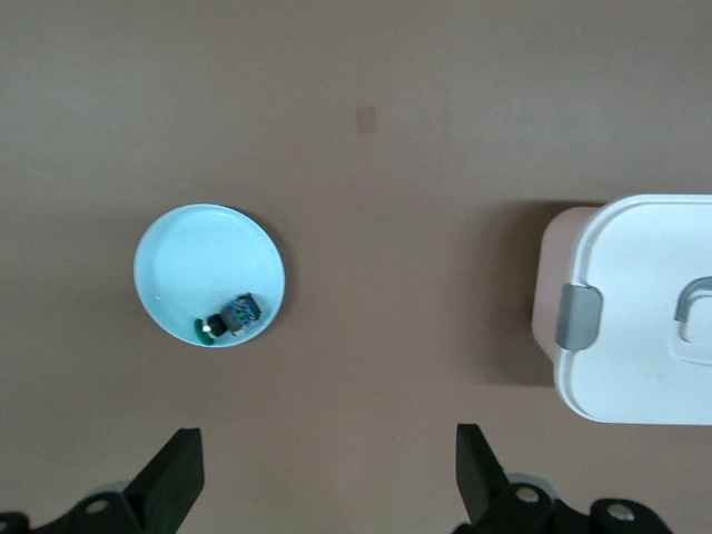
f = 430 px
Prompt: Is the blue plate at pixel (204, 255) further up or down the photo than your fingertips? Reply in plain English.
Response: The blue plate at pixel (204, 255) is further up in the photo.

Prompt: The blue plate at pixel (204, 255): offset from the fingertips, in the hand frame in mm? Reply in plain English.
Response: In gripper coordinates, the offset from the fingertips to the blue plate is 188 millimeters left, 49 millimeters up and 388 millimeters forward.

